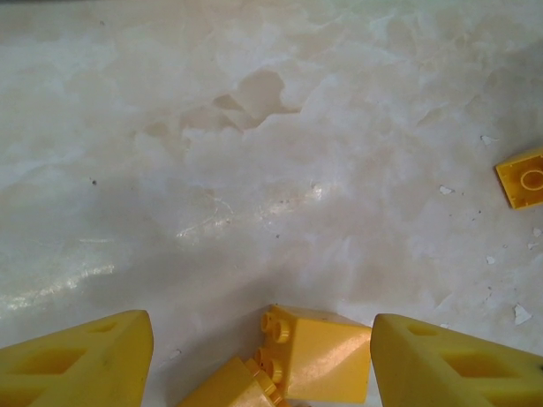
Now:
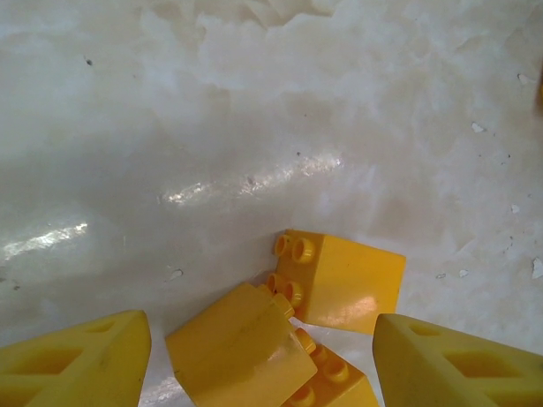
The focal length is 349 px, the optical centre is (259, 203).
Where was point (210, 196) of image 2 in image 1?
[201, 283]
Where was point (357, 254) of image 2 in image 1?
[328, 332]
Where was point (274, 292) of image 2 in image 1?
[260, 366]
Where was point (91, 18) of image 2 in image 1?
[94, 146]
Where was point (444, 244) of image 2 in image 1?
[422, 302]
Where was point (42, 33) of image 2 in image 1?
[56, 164]
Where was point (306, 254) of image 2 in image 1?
[284, 335]
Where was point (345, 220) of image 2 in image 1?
[325, 290]
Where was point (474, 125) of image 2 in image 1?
[442, 188]
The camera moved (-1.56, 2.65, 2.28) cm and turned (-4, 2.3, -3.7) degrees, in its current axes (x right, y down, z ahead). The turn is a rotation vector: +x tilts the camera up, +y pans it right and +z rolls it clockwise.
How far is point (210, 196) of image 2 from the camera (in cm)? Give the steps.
In image 1: (201, 283)
Lens distortion: small
Without the rotation = (201, 283) rotated by (4, -2.3, 3.7) degrees = (183, 254)
Shift in y = 254 - 196 = 58 px
Pixels from centre = 254 - 203 = 51 px
Depth = (focal length * move down - pixels from centre * move ahead) / shift = (349 * 2.65 - 51 * 2.28) / 58 = (924.85 - 116.28) / 58 = 808.57 / 58 = 13.9 cm
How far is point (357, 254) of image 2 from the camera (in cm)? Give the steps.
In image 1: (328, 332)
Lens distortion: small
Without the rotation = (328, 332) rotated by (4, -2.3, 3.7) degrees = (305, 308)
Shift in y = 308 - 254 = 54 px
Pixels from centre = 308 - 203 = 105 px
Depth = (focal length * move down - pixels from centre * move ahead) / shift = (349 * 2.65 - 105 * 2.28) / 54 = (924.85 - 239.4) / 54 = 685.45 / 54 = 12.7 cm
